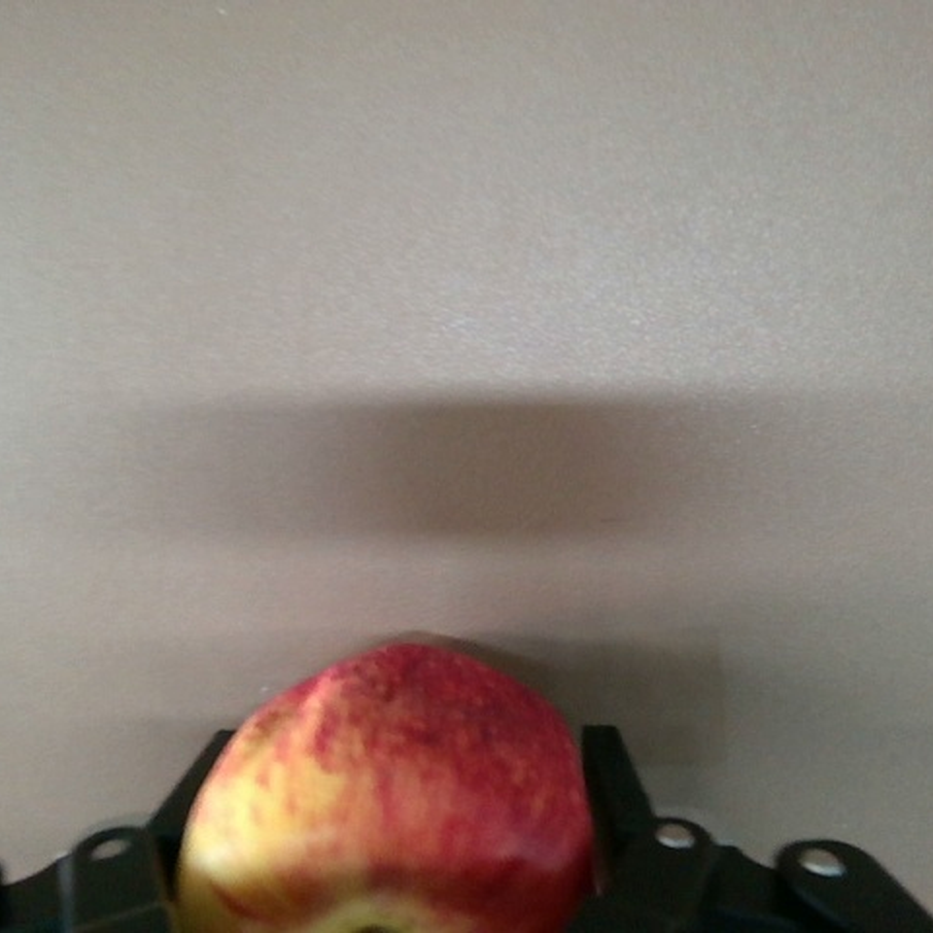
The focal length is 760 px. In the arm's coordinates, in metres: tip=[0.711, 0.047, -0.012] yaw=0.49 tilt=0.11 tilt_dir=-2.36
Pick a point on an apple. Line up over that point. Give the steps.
Apple: pixel (395, 799)
Where the gripper would land: (419, 759)
Offset right in the picture ≈ 0.006 m (measured in the arm's xy plane; from this camera angle, the point appears left of the landing spot)
Offset up in the picture ≈ 0.020 m (measured in the arm's xy plane; from this camera angle, the point appears below the landing spot)
Picture right, in the arm's axes = (cos(yaw), sin(yaw)) = (cos(0.49), sin(0.49)) = (0.882, 0.471)
Picture up, in the arm's axes = (-sin(yaw), cos(yaw)) = (-0.471, 0.882)
Move = offset right × picture right + offset up × picture up = 0.006 × (0.882, 0.471) + 0.020 × (-0.471, 0.882) = (-0.004, 0.020) m
Target = tip + move = (0.711, 0.047) + (-0.004, 0.020) = (0.707, 0.067) m
Distance to move = √((-0.004)² + 0.020²) = 0.02040 m
Lined up before the move (within 0.02 m)? 0.02040 ≥ 0.02, so no
